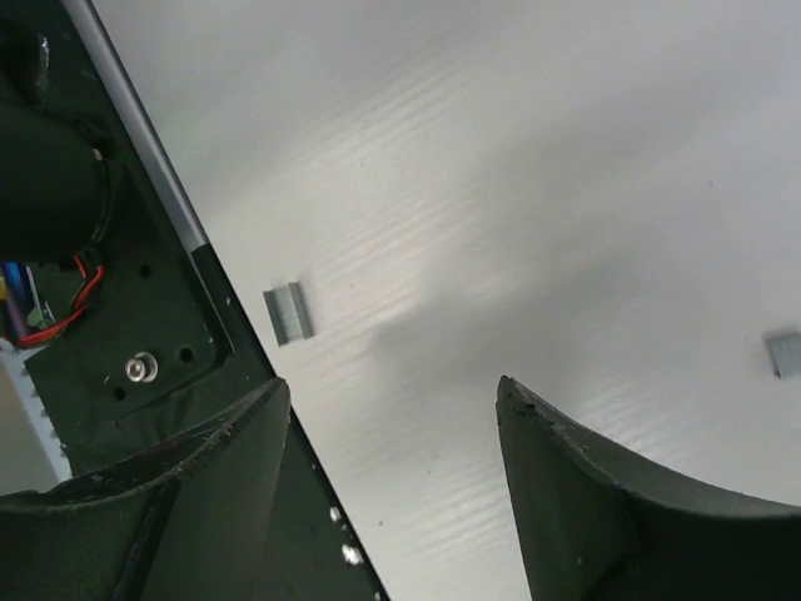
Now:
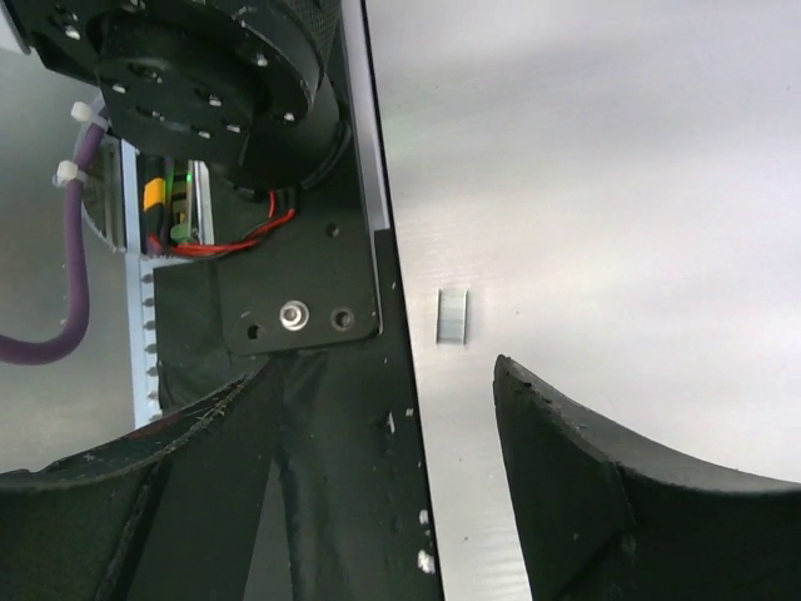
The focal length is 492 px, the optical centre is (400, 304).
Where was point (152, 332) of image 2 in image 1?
[47, 419]
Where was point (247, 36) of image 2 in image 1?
moved
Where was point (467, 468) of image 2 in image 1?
[358, 457]
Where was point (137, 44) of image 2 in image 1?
moved
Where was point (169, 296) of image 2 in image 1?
[46, 382]
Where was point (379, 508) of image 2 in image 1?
[293, 518]
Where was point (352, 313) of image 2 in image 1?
[192, 347]
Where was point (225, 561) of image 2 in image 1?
on the gripper
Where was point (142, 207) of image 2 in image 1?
out of view
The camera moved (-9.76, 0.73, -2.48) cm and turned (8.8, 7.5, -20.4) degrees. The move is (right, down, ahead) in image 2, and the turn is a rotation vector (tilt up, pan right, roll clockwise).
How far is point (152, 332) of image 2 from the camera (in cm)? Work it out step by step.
In image 1: (47, 419)
Lens distortion: small
Corrected for the turn = (47, 419) rotated by (-8.8, -7.5, 20.4) degrees = (-110, 353)
Parallax in x = -110 - 152 = -262 px
Pixels from centre = -110 - 400 = -510 px
Depth = (focal length * move right - pixels from centre * move ahead) / parallax = (492 * (-9.76) - (-510) * (-2.48)) / (-262) = (-4801.92 - 1264.8) / (-262) = -6066.72 / (-262) = 23.2 cm
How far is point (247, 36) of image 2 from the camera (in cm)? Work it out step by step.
In image 1: it moved, so can't triangulate
Estimated depth ~ 10.4 cm
